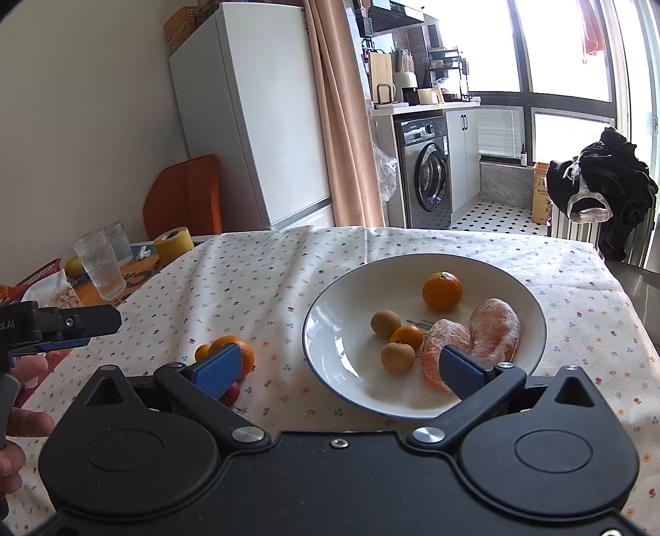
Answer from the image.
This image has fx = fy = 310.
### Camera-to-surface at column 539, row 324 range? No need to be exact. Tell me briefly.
21 cm.

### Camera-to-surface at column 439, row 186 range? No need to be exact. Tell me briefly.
187 cm.

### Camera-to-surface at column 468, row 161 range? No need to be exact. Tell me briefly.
219 cm.

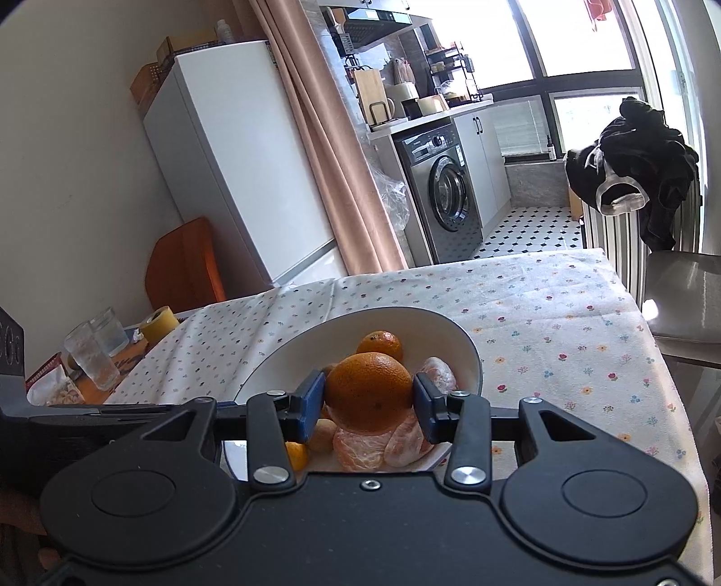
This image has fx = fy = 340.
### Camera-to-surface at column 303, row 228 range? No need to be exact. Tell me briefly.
117 cm.

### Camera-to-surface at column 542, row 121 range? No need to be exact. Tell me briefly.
206 cm.

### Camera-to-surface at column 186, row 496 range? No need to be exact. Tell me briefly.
5 cm.

